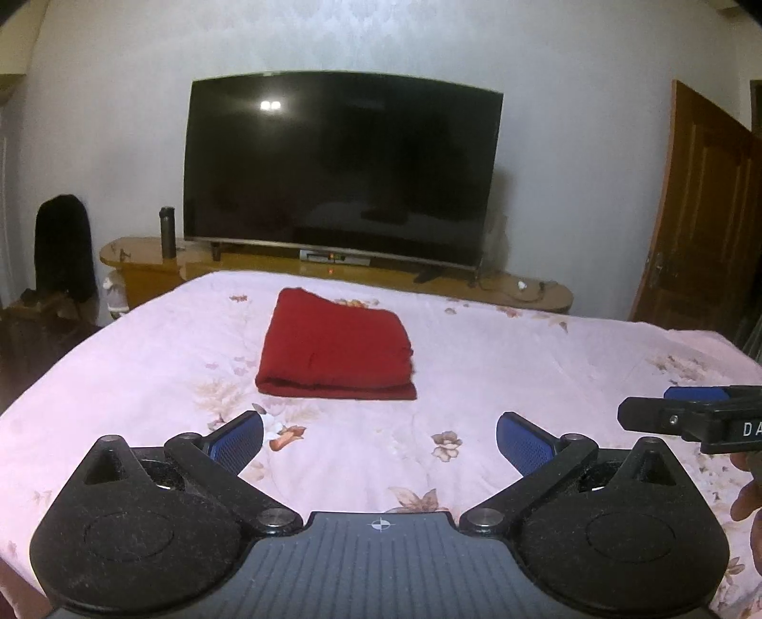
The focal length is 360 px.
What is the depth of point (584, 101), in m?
1.210
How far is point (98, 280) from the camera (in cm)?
153.8
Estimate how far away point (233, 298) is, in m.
0.703
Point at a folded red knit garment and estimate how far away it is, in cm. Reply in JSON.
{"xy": [334, 350], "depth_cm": 52.4}
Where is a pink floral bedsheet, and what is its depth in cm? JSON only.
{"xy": [548, 362], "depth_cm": 65.7}
